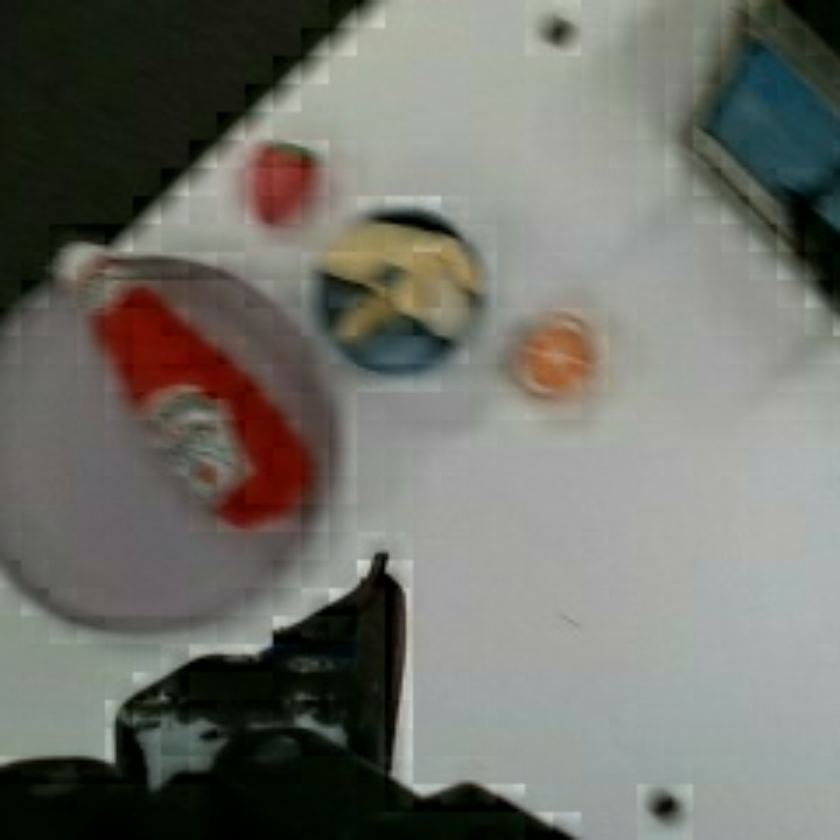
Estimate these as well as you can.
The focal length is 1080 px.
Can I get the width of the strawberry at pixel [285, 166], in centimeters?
3.9
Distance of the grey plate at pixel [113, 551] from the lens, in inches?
26.3
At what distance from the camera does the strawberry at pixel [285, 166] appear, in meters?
0.636
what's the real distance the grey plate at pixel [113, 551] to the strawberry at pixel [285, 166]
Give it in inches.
10.1
